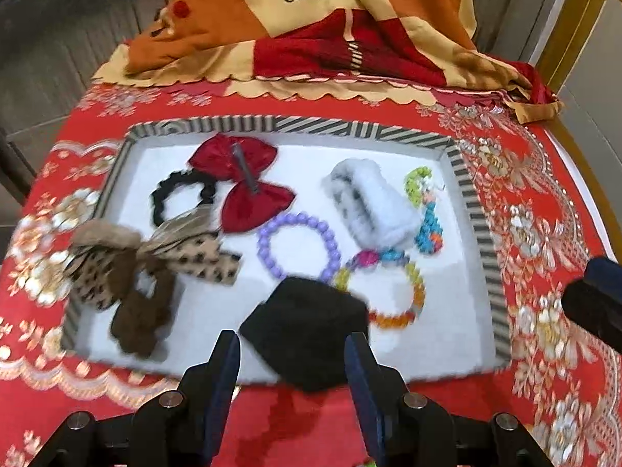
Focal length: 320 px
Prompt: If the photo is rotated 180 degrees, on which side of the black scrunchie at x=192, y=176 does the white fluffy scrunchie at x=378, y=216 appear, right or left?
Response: left

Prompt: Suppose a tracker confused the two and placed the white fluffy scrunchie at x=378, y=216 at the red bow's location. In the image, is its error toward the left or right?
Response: left

